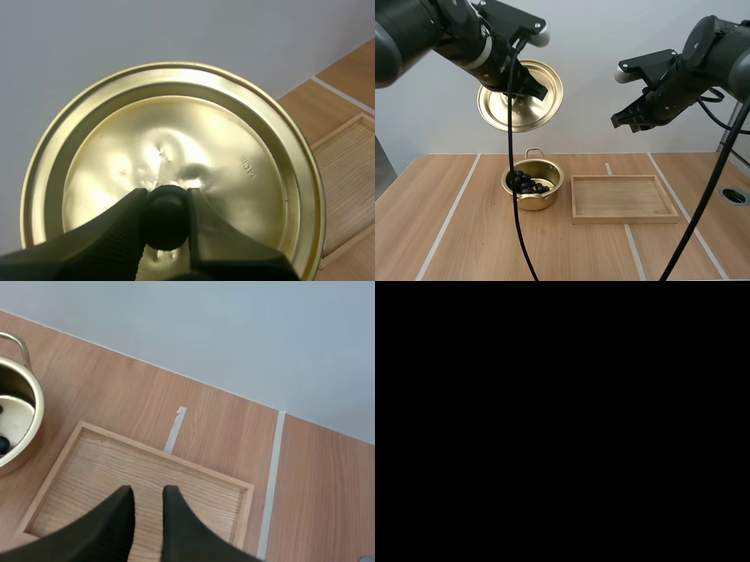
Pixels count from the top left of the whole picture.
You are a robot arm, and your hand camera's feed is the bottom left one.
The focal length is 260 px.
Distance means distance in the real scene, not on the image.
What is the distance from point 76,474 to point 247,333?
0.291 metres

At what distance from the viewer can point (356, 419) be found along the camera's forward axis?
16.52 inches

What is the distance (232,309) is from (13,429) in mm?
329

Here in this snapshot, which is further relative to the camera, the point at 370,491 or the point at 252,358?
the point at 370,491

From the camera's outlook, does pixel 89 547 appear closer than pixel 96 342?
Yes

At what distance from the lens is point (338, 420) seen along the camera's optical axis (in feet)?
1.425

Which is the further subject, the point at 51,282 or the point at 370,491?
the point at 370,491

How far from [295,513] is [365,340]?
0.800 feet

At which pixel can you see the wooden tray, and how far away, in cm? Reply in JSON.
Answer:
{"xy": [96, 471], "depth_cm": 34.8}

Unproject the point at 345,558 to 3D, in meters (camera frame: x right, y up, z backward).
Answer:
(0.222, -0.193, -0.368)

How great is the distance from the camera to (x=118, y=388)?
1.375ft

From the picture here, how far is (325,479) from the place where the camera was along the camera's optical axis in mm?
416

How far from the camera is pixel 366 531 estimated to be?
0.391 metres

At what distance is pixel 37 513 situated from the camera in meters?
0.311

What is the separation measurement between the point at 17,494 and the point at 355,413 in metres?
0.498

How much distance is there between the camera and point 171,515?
0.086m

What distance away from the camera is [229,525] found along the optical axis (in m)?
0.351

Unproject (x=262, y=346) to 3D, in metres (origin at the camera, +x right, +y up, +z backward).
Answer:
(0.098, 0.100, -0.349)

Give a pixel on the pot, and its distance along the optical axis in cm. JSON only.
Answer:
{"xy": [29, 405], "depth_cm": 36.9}
